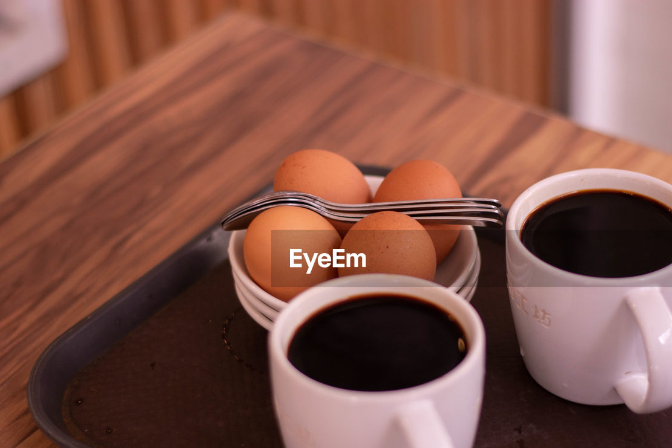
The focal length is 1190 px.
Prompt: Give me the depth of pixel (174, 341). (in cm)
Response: Approx. 60.9 centimeters.

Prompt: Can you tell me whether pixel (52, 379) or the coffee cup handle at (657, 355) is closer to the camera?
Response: The coffee cup handle at (657, 355).

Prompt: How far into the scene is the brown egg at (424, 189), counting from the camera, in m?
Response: Approx. 0.585 meters.

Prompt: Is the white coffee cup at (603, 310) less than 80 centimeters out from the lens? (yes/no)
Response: Yes.

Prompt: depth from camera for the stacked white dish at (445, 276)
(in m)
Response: Approx. 0.584 meters.

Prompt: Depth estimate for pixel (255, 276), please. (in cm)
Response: Approx. 56.7 centimeters.

